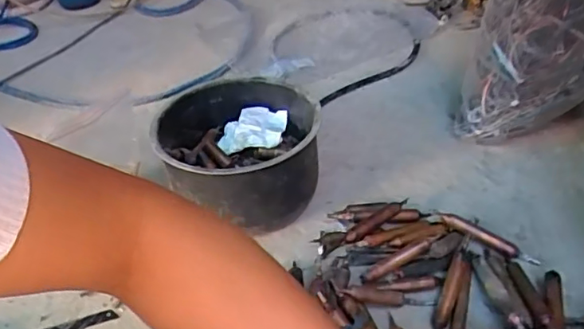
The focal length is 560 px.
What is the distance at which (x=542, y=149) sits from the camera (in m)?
0.90

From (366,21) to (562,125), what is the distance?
1.601 ft

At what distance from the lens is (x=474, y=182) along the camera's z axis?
2.770 ft

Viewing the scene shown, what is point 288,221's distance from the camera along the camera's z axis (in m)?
0.80

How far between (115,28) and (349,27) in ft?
1.71

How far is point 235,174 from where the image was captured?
69.6 centimetres

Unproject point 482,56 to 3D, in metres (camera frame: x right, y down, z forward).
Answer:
(0.288, -0.164, 0.868)

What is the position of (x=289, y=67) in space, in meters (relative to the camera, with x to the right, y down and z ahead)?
(-0.005, -0.192, 1.114)

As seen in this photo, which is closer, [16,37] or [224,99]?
[224,99]

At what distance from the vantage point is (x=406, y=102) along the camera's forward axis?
1.01 meters

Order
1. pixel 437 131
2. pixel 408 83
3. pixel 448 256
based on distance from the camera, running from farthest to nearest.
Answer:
pixel 408 83 > pixel 437 131 > pixel 448 256

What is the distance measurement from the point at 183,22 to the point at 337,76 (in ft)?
1.28

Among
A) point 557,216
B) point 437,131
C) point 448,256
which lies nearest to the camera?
point 448,256

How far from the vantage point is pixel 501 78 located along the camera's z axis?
0.82 m

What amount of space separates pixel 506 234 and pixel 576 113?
1.030ft

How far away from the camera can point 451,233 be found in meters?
0.74

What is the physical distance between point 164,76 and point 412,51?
0.54 meters

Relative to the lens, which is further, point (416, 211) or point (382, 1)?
point (382, 1)

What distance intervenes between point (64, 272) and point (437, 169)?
70.3 cm

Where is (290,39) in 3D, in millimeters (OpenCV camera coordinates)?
(-4, -267, 1205)

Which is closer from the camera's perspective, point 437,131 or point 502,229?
point 502,229

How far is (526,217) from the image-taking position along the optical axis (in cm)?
78.9

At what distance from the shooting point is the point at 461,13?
4.093 feet
